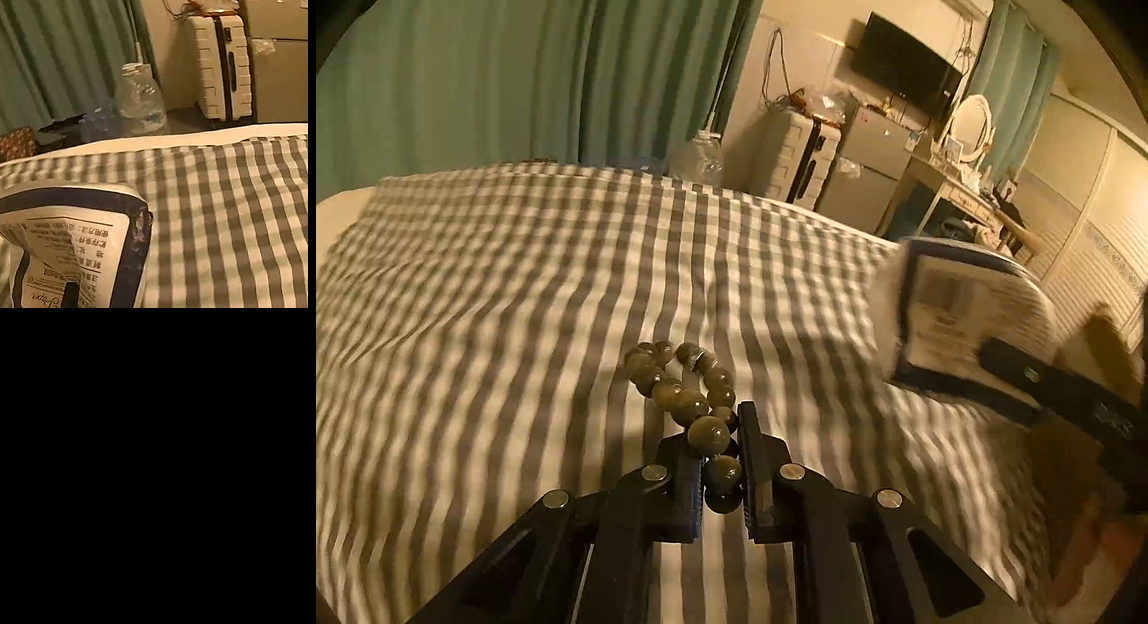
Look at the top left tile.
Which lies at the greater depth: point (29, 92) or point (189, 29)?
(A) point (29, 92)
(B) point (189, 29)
A
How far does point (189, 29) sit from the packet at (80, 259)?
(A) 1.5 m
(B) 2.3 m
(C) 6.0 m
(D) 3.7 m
A
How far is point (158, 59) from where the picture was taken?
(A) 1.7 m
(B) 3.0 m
A
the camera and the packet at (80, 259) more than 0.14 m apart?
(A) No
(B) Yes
A
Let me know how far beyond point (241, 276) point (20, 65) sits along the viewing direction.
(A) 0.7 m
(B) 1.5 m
B
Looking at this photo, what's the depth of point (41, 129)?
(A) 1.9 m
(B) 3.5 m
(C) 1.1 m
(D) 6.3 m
A
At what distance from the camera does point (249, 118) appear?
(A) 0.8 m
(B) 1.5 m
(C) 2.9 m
B
